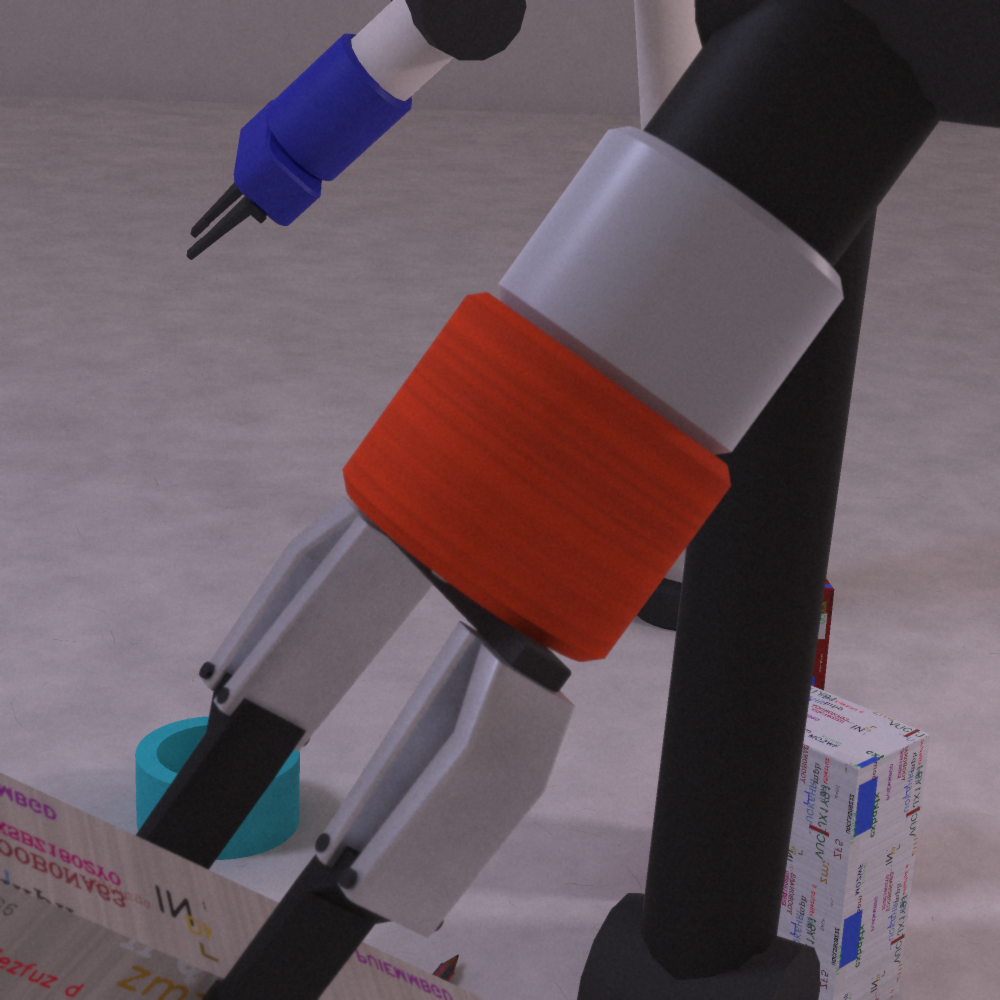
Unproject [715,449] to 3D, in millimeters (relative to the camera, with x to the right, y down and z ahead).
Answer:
(50, -12, 488)

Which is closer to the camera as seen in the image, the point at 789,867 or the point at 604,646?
the point at 604,646

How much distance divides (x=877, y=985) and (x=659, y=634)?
51.6 cm

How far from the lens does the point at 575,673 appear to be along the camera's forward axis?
5.142 ft

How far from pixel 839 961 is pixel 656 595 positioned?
1.810 ft

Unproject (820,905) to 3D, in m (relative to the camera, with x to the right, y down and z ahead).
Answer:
(0.170, 0.215, 1.122)

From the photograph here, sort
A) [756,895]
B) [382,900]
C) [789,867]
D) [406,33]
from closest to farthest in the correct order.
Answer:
[382,900] → [756,895] → [789,867] → [406,33]

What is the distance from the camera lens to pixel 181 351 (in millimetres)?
2327

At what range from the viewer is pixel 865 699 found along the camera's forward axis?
1.545 metres

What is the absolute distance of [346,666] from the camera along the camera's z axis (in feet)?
1.761

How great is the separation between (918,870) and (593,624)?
2.916 ft

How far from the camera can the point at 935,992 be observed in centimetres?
118.3

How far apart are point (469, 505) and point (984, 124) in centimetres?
14.7

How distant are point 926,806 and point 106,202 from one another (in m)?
1.946

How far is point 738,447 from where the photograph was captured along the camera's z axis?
78.7cm

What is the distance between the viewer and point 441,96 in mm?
3892

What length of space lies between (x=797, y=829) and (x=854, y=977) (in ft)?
0.296

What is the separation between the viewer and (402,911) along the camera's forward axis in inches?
18.20

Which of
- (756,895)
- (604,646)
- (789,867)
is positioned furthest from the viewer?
(789,867)

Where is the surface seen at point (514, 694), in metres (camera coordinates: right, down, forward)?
(0.003, 0.042, 0.458)

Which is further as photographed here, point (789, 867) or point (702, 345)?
point (789, 867)

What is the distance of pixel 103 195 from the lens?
3.073 meters

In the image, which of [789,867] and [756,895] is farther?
[789,867]
